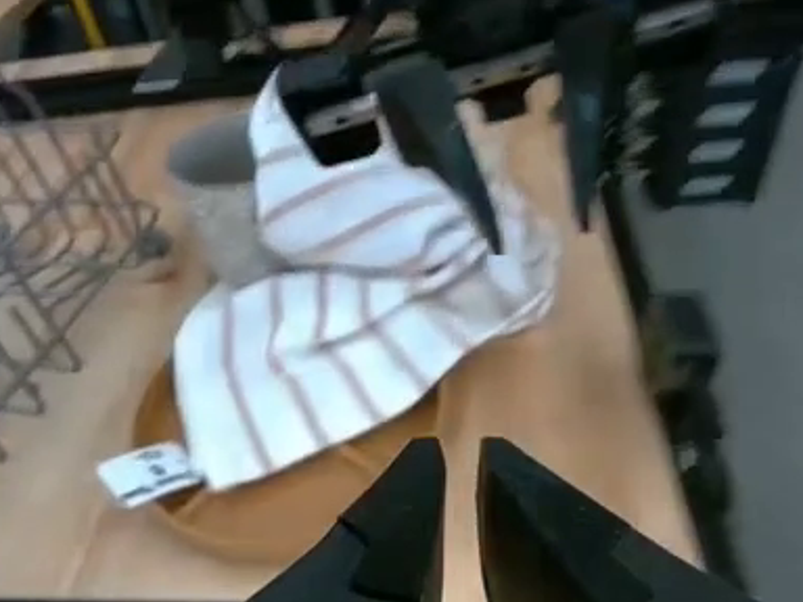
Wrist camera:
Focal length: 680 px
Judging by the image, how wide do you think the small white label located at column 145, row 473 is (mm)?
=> About 44 mm across.
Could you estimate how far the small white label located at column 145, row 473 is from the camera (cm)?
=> The camera is 36.7 cm from the small white label located at column 145, row 473.
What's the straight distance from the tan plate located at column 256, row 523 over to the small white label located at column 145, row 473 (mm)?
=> It's about 67 mm.
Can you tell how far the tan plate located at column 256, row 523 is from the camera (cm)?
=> Maybe 36.0 cm.
